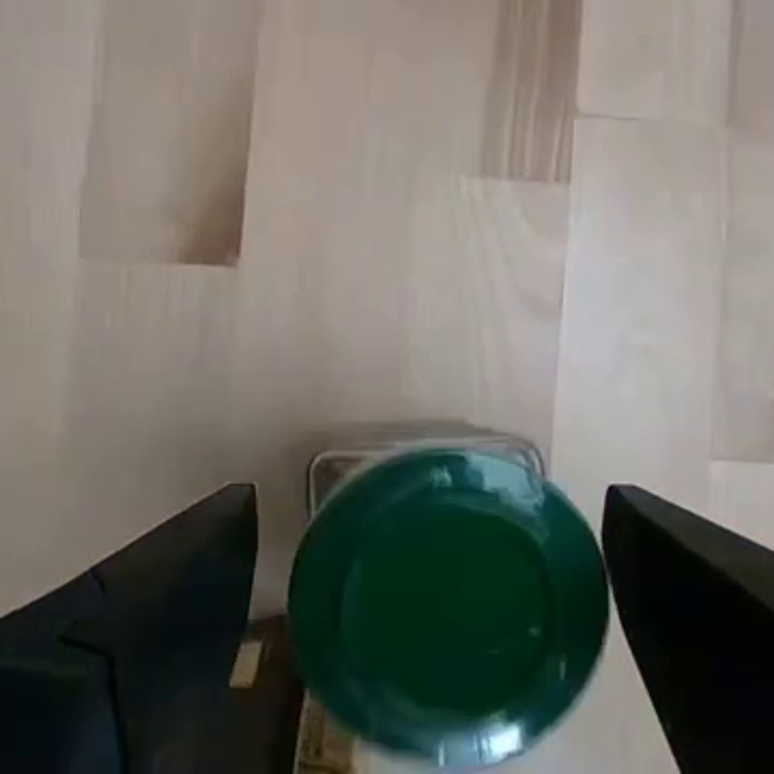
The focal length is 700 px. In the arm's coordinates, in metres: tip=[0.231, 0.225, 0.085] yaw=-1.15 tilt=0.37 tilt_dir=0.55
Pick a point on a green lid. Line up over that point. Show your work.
Green lid: pixel (450, 594)
Going straight down, the gripper lands at: (429, 508)
Error right in the image ~ 0.001 m
Error up in the image ~ -0.009 m
Image right, in the arm's axes = (cos(yaw), sin(yaw)) = (cos(-1.15), sin(-1.15)) = (0.408, -0.913)
Image up, in the arm's axes = (-sin(yaw), cos(yaw)) = (0.913, 0.408)
Move = error right * image right + error up * image up = 0.001 * (0.408, -0.913) + (-0.009) * (0.913, 0.408) = (-0.008, -0.005) m
Goal = tip + move = (0.231, 0.225) + (-0.008, -0.005) = (0.223, 0.220) m
Distance to move = sqrt((-0.008)**2 + (-0.005)**2) = 0.009 m
Lined up already (within 0.02 m)? 0.009 < 0.02, so yes
